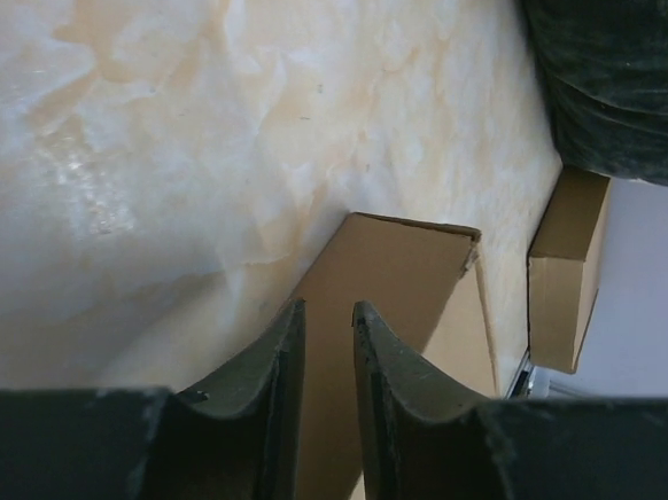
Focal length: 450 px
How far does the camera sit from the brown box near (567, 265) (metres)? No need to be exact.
Around 0.53 metres.
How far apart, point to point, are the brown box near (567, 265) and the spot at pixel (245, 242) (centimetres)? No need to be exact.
Around 48 centimetres.
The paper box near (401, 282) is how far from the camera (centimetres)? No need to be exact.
Around 17 centimetres.
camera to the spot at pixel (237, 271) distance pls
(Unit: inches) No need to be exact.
Around 6 inches.
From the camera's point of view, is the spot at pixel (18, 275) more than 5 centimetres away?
Yes.
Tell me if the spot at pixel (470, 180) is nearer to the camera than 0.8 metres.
Yes.
